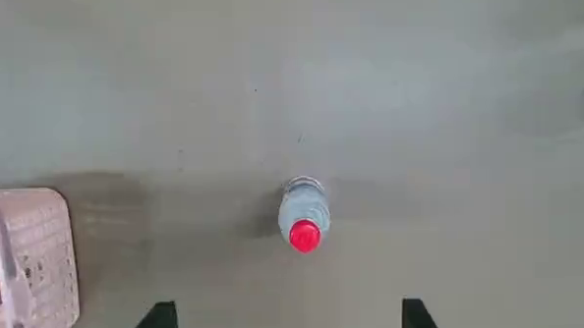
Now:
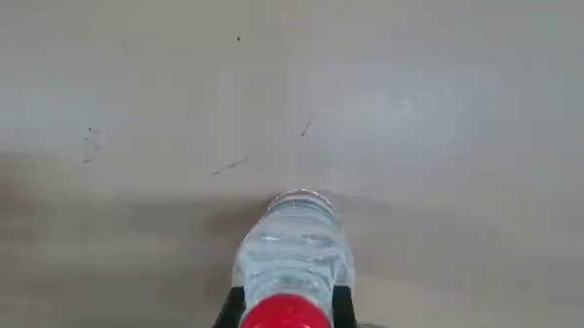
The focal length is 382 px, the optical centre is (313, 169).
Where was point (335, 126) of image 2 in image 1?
[318, 135]
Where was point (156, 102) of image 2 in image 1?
[215, 133]
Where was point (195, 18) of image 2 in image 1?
[230, 82]
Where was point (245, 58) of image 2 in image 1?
[262, 102]
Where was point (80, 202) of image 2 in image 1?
[178, 194]
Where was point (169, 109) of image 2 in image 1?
[222, 136]
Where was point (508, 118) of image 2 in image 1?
[416, 119]
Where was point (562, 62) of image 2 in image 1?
[444, 83]
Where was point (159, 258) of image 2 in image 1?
[227, 220]
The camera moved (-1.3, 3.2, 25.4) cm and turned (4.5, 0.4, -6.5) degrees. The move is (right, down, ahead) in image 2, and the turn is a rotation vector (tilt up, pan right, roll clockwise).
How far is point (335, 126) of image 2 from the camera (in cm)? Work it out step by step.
Same point in image 1: (318, 135)
Lens distortion: small
With the camera's turn undone = (318, 135) rotated by (-4.5, -0.4, 6.5) degrees = (317, 166)
Parallax in y = 166 − 126 = 40 px
Pixels from centre = 166 − 169 = -3 px
Depth = (focal length × move down − pixels from centre × move ahead) ÷ parallax = (382 × 3.2 − (-3) × 25.4) ÷ 40 = (1222.4 − (-76.2)) ÷ 40 = 1298.6 ÷ 40 = 32.5 cm
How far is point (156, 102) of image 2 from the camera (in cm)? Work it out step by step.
Same point in image 1: (215, 133)
Lens distortion: small
With the camera's turn undone = (215, 133) rotated by (-4.5, -0.4, 6.5) degrees = (216, 152)
Parallax in x = 216 − 156 = 60 px
Pixels from centre = 216 − 313 = -97 px
Depth = (focal length × move right − pixels from centre × move ahead) ÷ parallax = (382 × (-1.3) − (-97) × 25.4) ÷ 60 = (-496.6 − (-2463.8)) ÷ 60 = 1967.2 ÷ 60 = 32.8 cm
